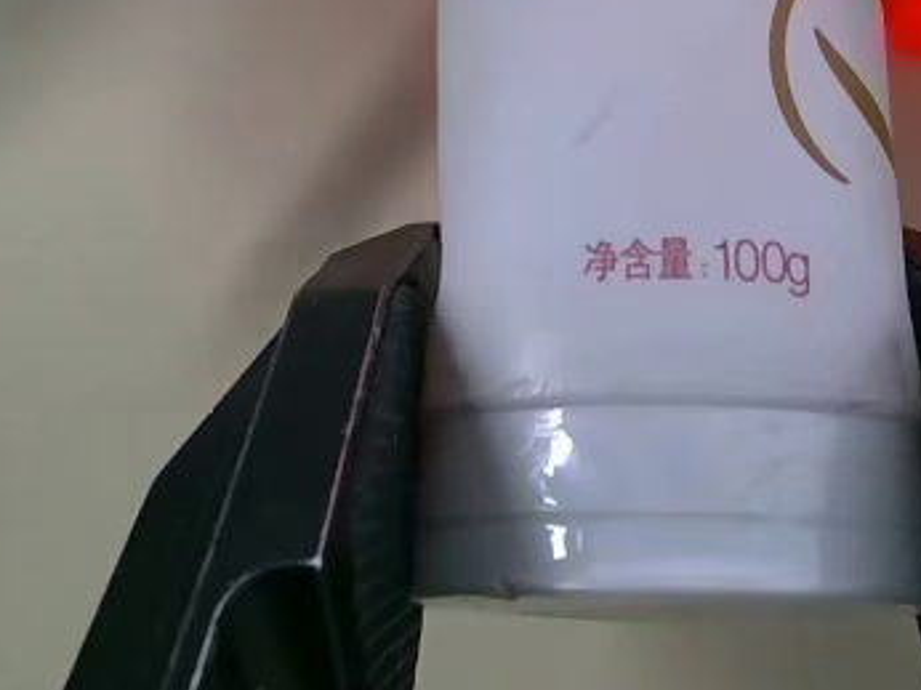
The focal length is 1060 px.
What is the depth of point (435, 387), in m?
0.081
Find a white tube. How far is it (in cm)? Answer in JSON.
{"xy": [674, 406], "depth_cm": 7.2}
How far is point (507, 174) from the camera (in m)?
0.085
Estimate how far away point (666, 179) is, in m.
0.080
